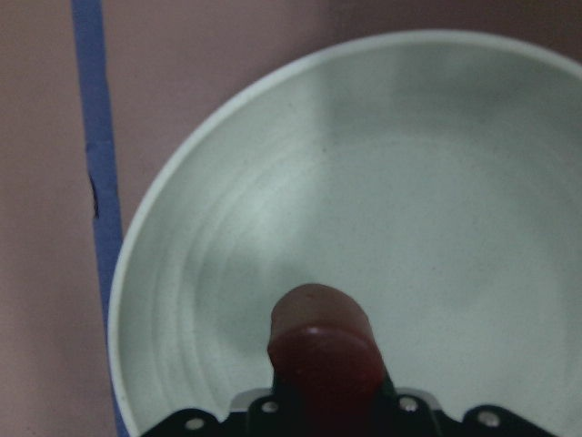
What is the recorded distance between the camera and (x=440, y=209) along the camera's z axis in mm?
149

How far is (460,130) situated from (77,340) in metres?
0.16

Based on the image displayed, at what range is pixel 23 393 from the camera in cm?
16.8

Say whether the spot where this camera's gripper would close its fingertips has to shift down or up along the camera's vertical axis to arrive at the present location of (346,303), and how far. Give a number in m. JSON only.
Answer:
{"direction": "up", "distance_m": 0.029}

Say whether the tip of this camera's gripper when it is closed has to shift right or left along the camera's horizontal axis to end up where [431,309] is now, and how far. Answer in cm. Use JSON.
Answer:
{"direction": "right", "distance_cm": 3.9}

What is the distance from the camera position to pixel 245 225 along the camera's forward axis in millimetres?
148

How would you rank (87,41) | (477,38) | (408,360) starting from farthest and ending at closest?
(408,360)
(87,41)
(477,38)

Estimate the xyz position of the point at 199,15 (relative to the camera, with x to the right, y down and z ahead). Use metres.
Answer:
(-0.031, -0.066, 0.136)

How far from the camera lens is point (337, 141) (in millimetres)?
141

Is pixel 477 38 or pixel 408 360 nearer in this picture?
pixel 477 38

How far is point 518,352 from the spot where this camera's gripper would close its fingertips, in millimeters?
75

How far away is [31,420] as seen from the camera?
0.560 feet

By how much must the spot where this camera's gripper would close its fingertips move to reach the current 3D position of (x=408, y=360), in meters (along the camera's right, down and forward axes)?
(0.032, -0.003, 0.002)

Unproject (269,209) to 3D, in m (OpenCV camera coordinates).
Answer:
(-0.009, -0.003, 0.147)

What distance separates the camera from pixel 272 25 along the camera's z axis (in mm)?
137

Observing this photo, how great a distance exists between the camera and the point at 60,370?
16.6cm

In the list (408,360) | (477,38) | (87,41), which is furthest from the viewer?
(408,360)

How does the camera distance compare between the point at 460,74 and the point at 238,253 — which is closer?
the point at 460,74

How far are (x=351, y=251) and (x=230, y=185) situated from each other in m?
0.05

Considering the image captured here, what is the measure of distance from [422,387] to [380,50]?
12.6 cm

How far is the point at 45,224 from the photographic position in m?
0.15

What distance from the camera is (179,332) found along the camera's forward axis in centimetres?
15.2

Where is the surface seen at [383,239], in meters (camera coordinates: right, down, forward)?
(0.032, 0.008, 0.151)

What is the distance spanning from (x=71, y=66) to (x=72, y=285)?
0.258ft

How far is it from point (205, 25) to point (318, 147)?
0.05 m

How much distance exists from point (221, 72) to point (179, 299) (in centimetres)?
7.9

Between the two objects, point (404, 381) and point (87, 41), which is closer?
point (87, 41)
